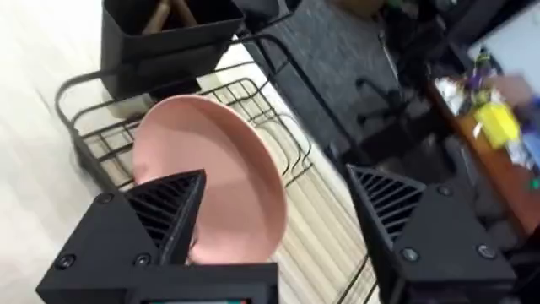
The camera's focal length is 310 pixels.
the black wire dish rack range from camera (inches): 14
